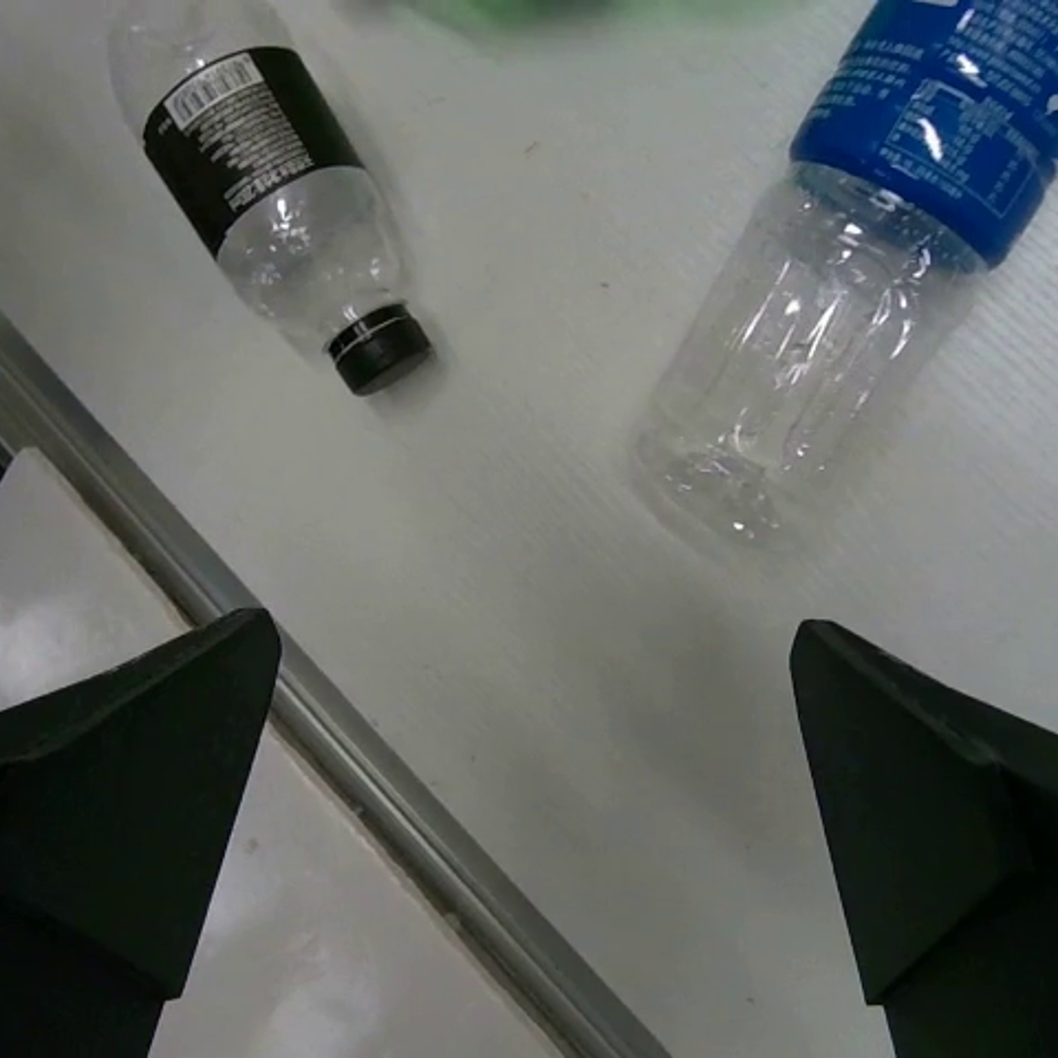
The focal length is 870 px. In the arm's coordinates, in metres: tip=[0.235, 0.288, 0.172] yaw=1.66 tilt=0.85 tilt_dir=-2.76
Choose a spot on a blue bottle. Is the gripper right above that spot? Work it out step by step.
Blue bottle: at (957, 104)
Where the gripper would land: (690, 554)
Error right in the image ≈ 0.073 m
Error up in the image ≈ 0.115 m
Image right, in the arm's axes = (cos(yaw), sin(yaw)) = (cos(1.66), sin(1.66)) = (-0.089, 0.996)
Image up, in the arm's axes = (-sin(yaw), cos(yaw)) = (-0.996, -0.089)
Move = error right × image right + error up × image up = 0.073 × (-0.089, 0.996) + 0.115 × (-0.996, -0.089) = (-0.121, 0.062) m
New position = tip + move = (0.235, 0.288) + (-0.121, 0.062) = (0.114, 0.350) m
Length of the move = √((-0.121)² + 0.062²) = 0.136 m
Lined up (within 0.02 m)? 0.136 ≥ 0.02, so no
